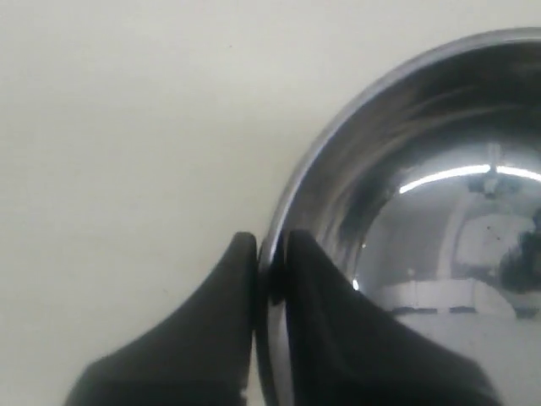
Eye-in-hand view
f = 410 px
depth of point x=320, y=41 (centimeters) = 18.1
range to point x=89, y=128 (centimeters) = 17.9
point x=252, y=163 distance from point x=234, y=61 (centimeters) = 4.6
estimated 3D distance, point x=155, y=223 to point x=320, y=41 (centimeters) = 10.5
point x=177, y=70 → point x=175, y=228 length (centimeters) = 6.8
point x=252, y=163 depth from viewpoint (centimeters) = 17.6
